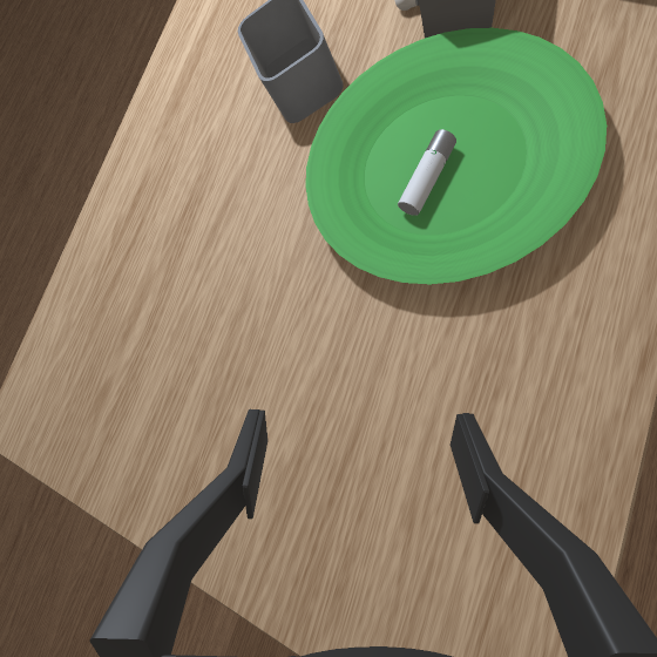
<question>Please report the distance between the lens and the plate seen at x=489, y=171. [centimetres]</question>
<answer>It's 31.4 cm away.</answer>
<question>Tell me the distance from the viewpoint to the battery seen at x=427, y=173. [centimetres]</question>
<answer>The battery seen at x=427, y=173 sits about 31.3 cm away.</answer>
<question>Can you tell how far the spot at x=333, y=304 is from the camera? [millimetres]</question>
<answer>I'd say 337 mm.</answer>
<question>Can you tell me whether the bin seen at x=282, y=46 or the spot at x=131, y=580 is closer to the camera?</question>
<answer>That's the spot at x=131, y=580.</answer>
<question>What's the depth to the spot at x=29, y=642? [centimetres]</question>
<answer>Maybe 134.2 cm.</answer>
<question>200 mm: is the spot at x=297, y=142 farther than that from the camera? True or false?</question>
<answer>true</answer>
